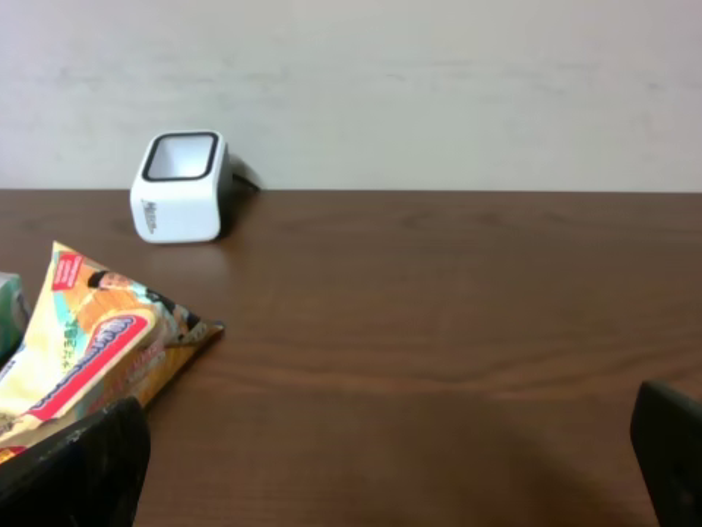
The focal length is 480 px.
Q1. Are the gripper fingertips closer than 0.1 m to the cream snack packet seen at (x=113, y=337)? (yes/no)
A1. No.

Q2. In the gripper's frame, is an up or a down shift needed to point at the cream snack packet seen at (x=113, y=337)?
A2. Down.

